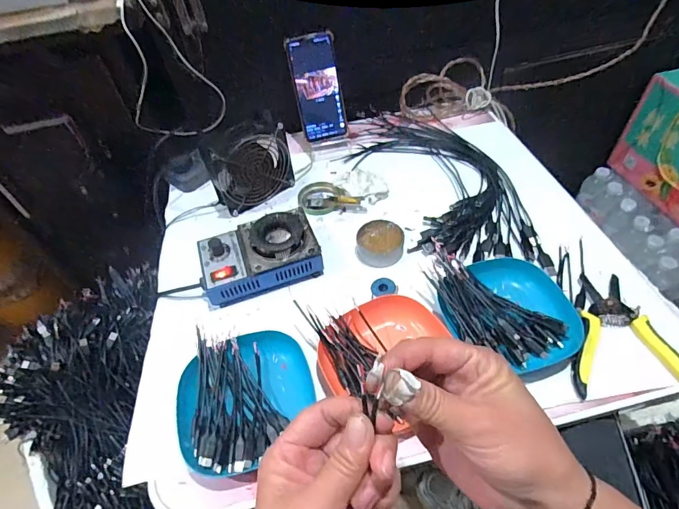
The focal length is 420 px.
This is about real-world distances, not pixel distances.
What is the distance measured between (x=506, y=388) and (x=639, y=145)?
950mm

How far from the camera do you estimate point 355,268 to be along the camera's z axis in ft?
1.805

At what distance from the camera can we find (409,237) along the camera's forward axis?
0.577m

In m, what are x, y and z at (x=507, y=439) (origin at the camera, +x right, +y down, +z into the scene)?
(0.088, 0.097, 0.218)

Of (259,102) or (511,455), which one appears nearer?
(511,455)

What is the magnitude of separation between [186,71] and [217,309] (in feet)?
1.224

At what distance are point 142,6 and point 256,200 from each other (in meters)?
0.298

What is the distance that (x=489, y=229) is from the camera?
569 millimetres

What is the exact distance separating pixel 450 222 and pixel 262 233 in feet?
0.851

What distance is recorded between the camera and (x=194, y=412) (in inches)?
16.71

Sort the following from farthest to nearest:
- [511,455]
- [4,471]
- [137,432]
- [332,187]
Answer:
1. [4,471]
2. [332,187]
3. [137,432]
4. [511,455]

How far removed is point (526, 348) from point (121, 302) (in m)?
0.713

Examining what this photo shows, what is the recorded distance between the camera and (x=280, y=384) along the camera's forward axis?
0.459m

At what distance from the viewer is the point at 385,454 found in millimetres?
224

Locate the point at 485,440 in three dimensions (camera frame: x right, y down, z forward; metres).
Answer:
(0.077, 0.098, 0.219)

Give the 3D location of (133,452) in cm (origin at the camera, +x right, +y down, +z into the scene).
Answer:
(-21.2, 20.4, 42.7)

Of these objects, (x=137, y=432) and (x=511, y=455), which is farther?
(x=137, y=432)

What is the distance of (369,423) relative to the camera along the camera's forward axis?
0.230 meters

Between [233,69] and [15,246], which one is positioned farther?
[15,246]

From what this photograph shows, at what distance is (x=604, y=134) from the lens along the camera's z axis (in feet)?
3.259

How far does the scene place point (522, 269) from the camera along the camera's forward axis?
50.6 cm

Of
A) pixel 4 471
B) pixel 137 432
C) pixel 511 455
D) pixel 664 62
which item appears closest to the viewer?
pixel 511 455

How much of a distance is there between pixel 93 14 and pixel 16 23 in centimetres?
8.7
